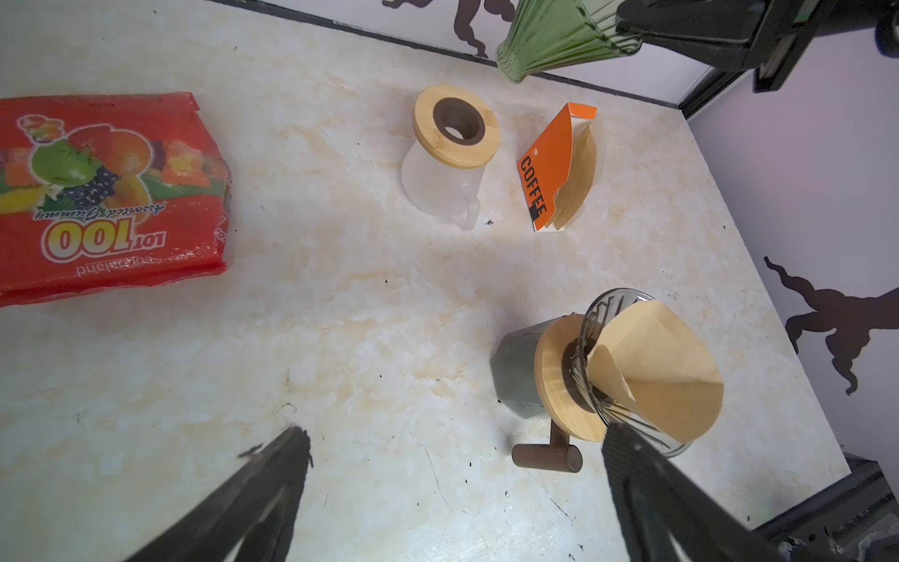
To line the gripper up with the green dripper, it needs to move 2.9 inches right.
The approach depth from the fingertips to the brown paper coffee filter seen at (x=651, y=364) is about 5.2 inches.
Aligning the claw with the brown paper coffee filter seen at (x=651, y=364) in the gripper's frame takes 6.3 inches right and 3.6 inches down.
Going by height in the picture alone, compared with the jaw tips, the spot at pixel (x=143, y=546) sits lower.
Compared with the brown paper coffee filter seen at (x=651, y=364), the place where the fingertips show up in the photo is lower.
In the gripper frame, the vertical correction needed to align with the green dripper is 4.9 inches up.
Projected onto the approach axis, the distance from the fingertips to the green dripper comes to 7.3 inches.
